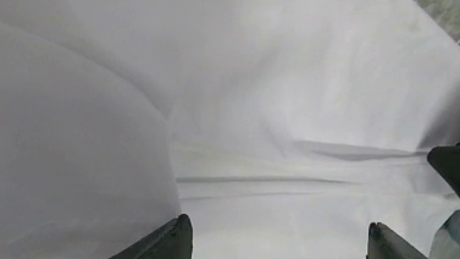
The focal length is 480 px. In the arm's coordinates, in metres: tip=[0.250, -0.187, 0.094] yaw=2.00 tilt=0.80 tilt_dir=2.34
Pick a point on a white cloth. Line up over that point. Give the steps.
White cloth: pixel (107, 25)
Spot straight below the gripper: (144, 129)
Error right in the image ≈ -0.005 m
Error up in the image ≈ 0.045 m
Image right, in the arm's axes = (cos(yaw), sin(yaw)) = (cos(2.00), sin(2.00)) = (-0.416, 0.909)
Image up, in the arm's axes = (-sin(yaw), cos(yaw)) = (-0.909, -0.416)
Move = error right × image right + error up × image up = -0.005 × (-0.416, 0.909) + 0.045 × (-0.909, -0.416) = (-0.039, -0.023) m
Target = tip + move = (0.250, -0.187) + (-0.039, -0.023) = (0.211, -0.210) m
Distance to move = √((-0.039)² + (-0.023)²) = 0.045 m
Already lined up (within 0.02 m)? 0.045 ≥ 0.02, so no
